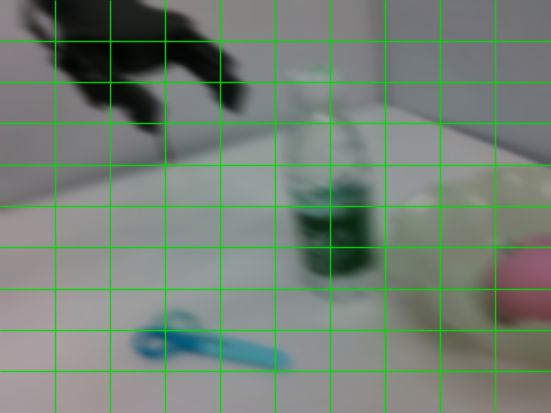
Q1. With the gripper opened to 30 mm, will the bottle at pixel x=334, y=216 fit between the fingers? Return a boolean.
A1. false

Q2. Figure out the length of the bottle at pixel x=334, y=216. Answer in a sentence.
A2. It measures roughly 176 mm.

